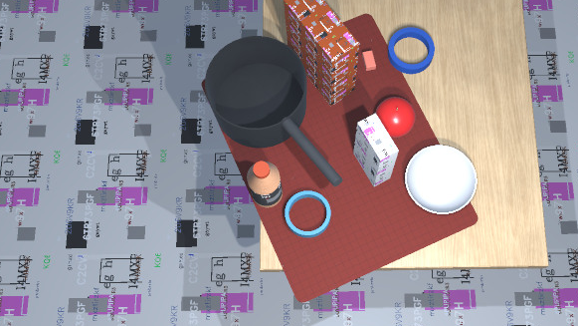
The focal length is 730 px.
- Estimate the distance that separates the bottle near [265, 183] and the box near [321, 44].
a) 1.7 feet b) 0.3 feet c) 0.9 feet d) 0.5 feet
- c) 0.9 feet
- How far from the camera would you say the spot at pixel [419, 193] is?
a) 8.9 feet b) 4.8 feet c) 16.3 feet d) 2.6 feet
- b) 4.8 feet
- What is the Euclidean distance between the spot at pixel [47, 73] and the pot near [262, 96]?
a) 4.1 feet b) 18.3 feet c) 6.7 feet d) 11.1 feet
- a) 4.1 feet
- Need depth of the bottle near [265, 183] from the camera.
a) 4.5 feet b) 2.7 feet
- a) 4.5 feet
- how about the pot near [262, 96], is it farther than 8 feet from the camera
a) No b) Yes
- a) No
